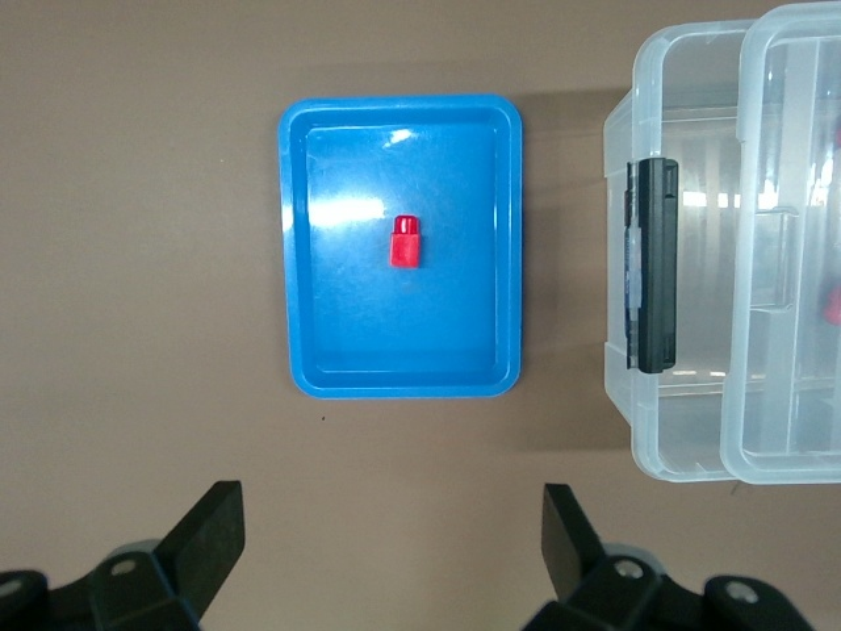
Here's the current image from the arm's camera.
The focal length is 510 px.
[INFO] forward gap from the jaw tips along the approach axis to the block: 15.9 inches.
